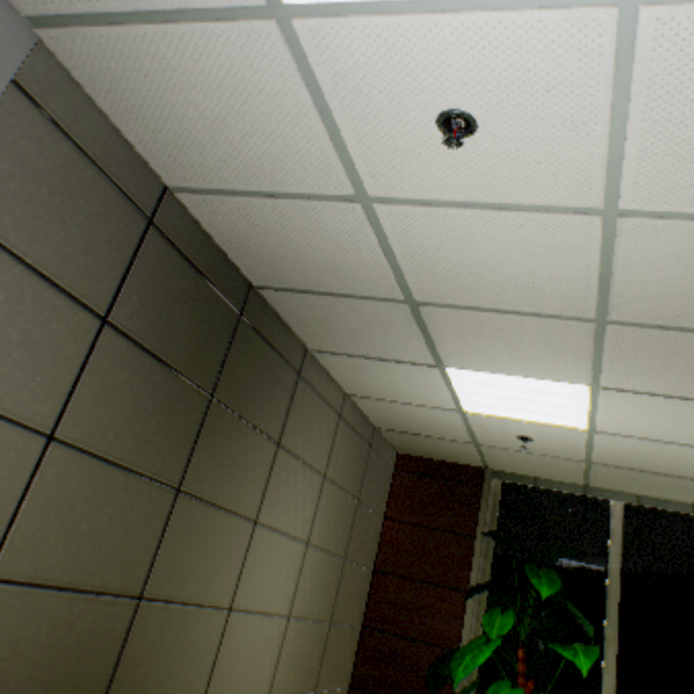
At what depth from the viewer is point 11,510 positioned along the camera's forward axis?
103 inches

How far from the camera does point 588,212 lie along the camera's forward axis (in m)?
2.45

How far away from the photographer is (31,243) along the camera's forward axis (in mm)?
2453

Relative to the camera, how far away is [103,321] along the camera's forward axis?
2874 mm

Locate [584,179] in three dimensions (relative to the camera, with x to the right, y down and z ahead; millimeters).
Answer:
(858, -610, 2250)

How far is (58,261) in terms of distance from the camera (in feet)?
8.48

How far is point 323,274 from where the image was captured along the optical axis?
3.57 meters

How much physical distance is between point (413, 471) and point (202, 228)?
4.65 meters

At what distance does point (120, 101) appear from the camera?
8.25ft

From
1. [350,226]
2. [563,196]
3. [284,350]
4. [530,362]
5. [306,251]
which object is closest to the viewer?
[563,196]

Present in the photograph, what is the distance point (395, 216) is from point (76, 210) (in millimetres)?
1291

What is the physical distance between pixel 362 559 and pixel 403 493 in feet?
2.85

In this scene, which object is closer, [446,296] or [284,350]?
[446,296]

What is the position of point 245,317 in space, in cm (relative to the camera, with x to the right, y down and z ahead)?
(-59, -21, 397)

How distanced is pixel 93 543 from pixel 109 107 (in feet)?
6.03

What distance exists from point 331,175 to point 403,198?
31 cm

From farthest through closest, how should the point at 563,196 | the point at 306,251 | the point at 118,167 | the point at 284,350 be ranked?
the point at 284,350
the point at 306,251
the point at 118,167
the point at 563,196

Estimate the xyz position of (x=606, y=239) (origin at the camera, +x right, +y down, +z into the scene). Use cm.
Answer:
(107, -45, 260)

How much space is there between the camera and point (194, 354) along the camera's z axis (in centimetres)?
354

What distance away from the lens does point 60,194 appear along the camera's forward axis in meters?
2.53

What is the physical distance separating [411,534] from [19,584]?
493 centimetres

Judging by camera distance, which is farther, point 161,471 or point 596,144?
point 161,471
